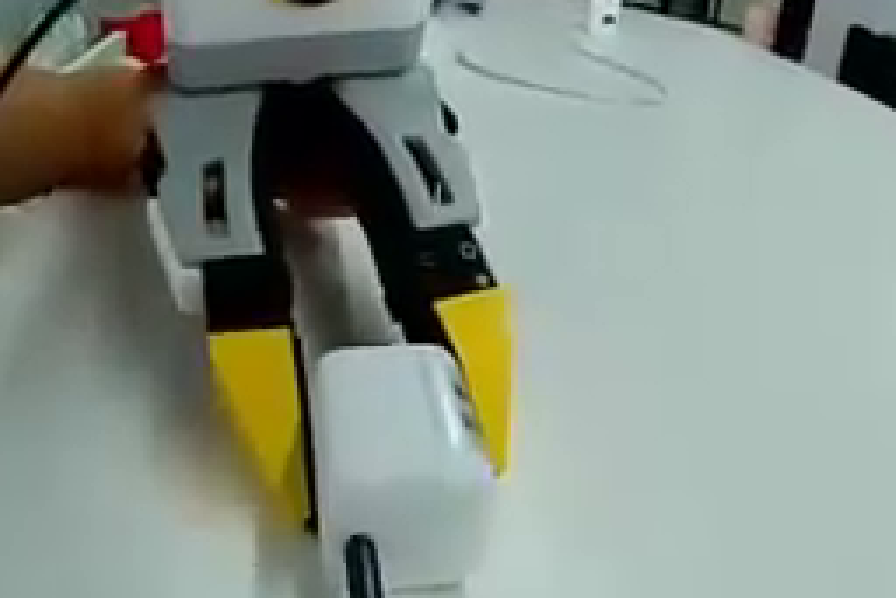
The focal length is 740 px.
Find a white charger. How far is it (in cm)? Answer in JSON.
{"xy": [400, 463], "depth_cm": 14.7}
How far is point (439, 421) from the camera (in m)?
0.15
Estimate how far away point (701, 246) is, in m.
0.35
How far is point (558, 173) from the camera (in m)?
0.42
